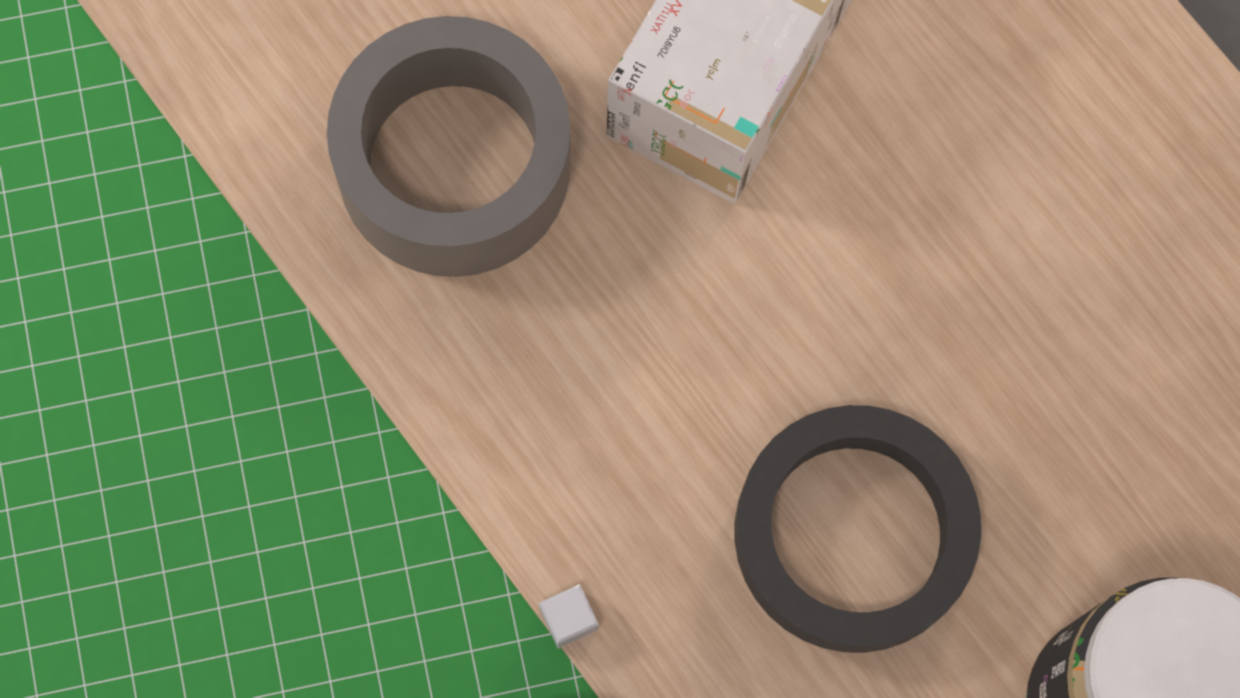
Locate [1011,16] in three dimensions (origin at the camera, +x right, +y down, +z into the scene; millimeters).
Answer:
(181, -154, 1107)

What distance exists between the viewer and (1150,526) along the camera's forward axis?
3.441ft

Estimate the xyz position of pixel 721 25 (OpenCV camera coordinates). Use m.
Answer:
(0.044, -0.139, 1.025)

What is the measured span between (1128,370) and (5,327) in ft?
1.65

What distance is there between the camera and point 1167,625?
91.3 cm

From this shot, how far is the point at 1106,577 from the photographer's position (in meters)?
1.04

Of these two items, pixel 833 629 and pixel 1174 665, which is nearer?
pixel 1174 665

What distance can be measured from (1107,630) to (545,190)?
0.30m

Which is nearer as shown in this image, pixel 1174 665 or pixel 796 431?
pixel 1174 665

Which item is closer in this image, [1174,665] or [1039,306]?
[1174,665]

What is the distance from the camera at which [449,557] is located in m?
1.04

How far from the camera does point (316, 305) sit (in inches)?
42.01

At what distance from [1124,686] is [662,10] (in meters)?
0.35

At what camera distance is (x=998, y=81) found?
1.10 metres

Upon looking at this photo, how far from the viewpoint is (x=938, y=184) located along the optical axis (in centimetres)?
108.6

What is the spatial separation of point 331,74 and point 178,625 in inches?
10.23

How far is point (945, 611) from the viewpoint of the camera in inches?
39.91

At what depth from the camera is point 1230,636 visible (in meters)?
0.91

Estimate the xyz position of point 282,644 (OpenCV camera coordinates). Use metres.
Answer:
(-0.146, 0.128, 1.031)

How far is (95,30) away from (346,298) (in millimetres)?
175

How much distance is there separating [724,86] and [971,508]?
21.0 cm
